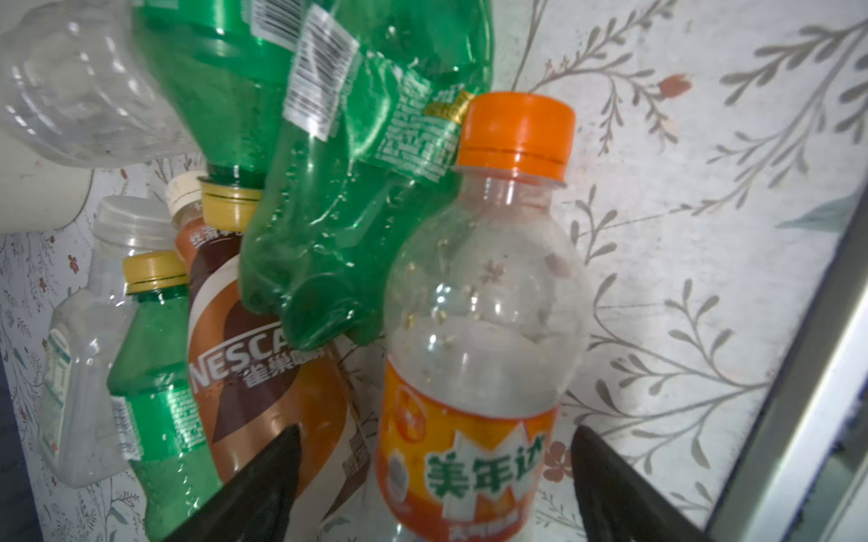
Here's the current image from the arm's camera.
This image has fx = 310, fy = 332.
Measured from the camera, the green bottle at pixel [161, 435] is 14.6cm away.
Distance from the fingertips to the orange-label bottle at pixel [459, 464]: 1.9cm.
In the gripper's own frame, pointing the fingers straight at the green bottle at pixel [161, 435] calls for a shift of 13.0cm left and 4.4cm down.
